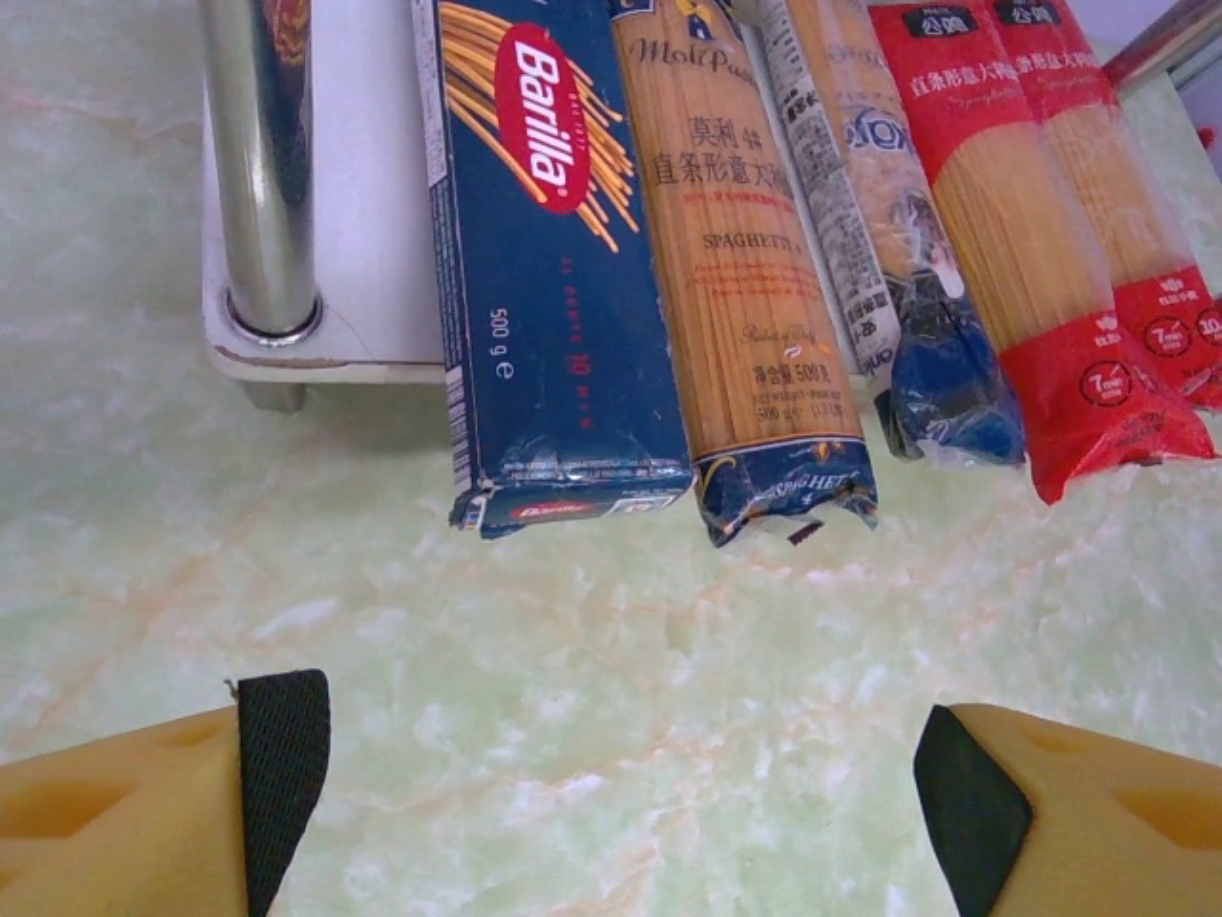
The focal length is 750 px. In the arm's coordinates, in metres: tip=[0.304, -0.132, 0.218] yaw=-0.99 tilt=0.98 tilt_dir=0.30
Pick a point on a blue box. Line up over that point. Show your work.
Blue box: at (545, 249)
Going straight down, the gripper lands at: (401, 746)
Error right in the image ~ 0.012 m
Error up in the image ~ 0.145 m
Image right, in the arm's axes = (cos(yaw), sin(yaw)) = (cos(-0.99), sin(-0.99)) = (0.549, -0.836)
Image up, in the arm's axes = (-sin(yaw), cos(yaw)) = (0.836, 0.549)
Move = error right * image right + error up * image up = 0.012 * (0.549, -0.836) + 0.145 * (0.836, 0.549) = (0.128, 0.070) m
New position = tip + move = (0.304, -0.132) + (0.128, 0.070) = (0.432, -0.062) m
Distance to move = sqrt(0.128**2 + 0.070**2) = 0.146 m
Lined up before moving (within 0.02 m)? 0.146 >= 0.02, so no
